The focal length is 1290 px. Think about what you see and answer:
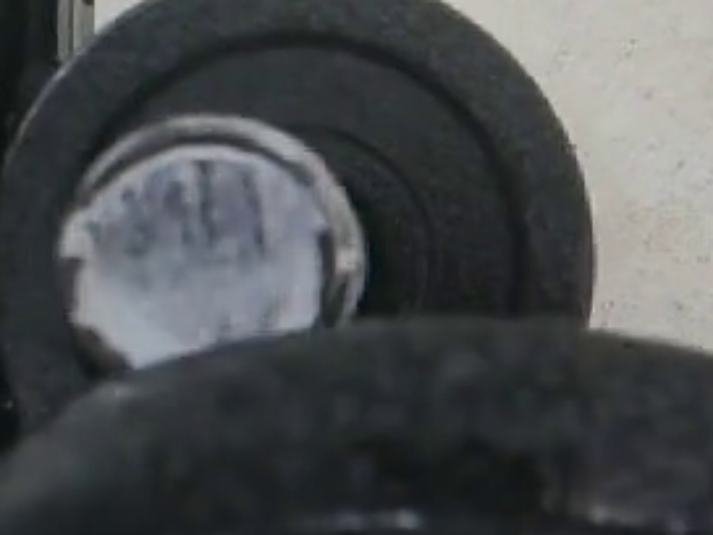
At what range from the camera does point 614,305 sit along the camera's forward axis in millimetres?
349

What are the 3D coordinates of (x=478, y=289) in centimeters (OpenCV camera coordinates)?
(1.6, 0.3, 17.3)

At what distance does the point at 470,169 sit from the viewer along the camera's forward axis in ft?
0.565

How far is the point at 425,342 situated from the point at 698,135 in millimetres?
260

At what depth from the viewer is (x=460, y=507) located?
7.9 centimetres

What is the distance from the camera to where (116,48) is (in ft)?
0.575

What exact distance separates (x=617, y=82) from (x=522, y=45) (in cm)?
4.5

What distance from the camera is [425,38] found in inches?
6.68

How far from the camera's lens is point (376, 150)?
17.2cm

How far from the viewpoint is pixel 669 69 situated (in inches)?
13.35

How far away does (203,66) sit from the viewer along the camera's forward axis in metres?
0.174

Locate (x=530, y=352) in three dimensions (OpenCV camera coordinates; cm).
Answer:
(1.2, 0.6, 8.5)

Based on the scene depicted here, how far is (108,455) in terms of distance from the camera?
8.9cm

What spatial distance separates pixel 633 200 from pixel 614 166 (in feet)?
0.041

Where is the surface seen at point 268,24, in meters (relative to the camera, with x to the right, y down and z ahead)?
(-0.011, -0.032, 0.172)
